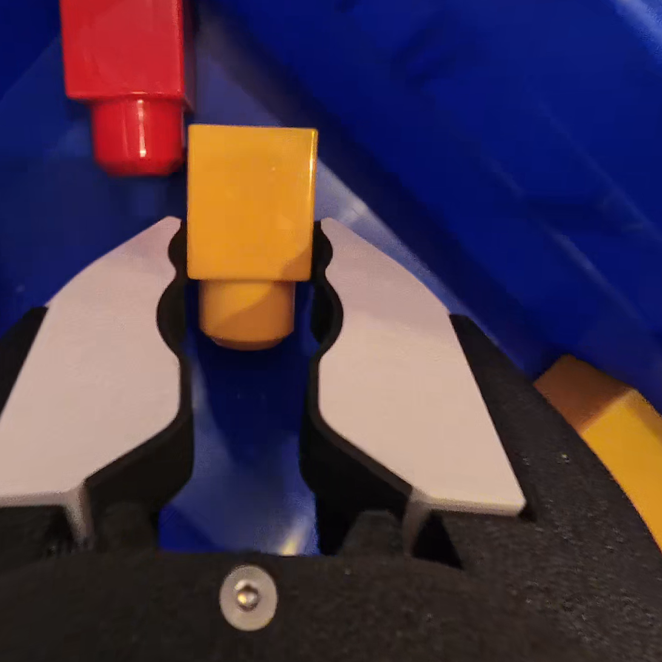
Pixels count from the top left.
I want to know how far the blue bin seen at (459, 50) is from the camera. 89 millimetres, roughly.
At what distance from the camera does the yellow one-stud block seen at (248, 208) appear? The yellow one-stud block seen at (248, 208) sits about 119 millimetres away.
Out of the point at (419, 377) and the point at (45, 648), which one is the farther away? The point at (419, 377) sits farther back.
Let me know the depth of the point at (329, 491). 80 millimetres, roughly.
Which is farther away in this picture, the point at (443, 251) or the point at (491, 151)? The more distant is the point at (443, 251).
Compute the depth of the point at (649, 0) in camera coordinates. Somewhere near 63 millimetres.
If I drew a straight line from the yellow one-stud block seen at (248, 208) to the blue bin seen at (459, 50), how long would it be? About 58 millimetres apart.
